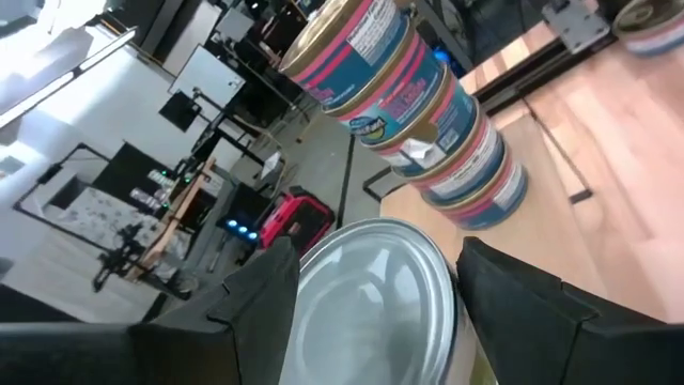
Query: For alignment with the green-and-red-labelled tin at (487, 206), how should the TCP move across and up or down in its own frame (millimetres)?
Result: 103 millimetres right, 47 millimetres down.
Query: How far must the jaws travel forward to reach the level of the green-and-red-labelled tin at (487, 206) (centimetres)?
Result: 15.9 centimetres.
